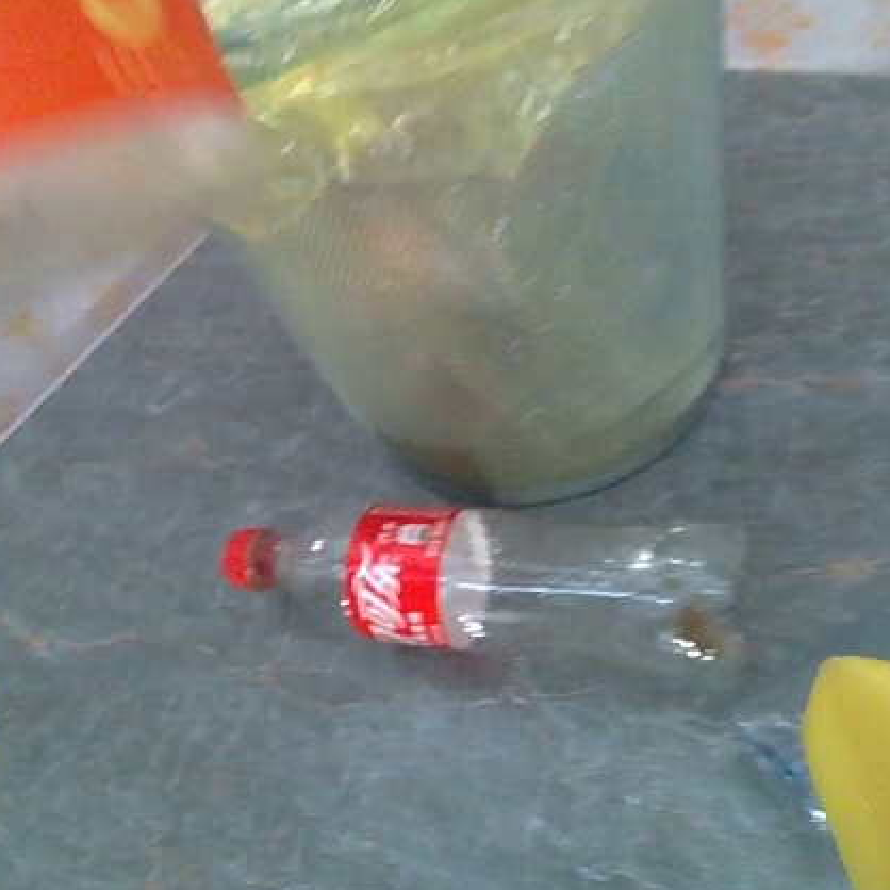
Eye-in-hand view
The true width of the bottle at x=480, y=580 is 0.060 meters.
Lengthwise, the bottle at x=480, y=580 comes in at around 0.233 meters.
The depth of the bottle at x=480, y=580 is 0.348 meters.
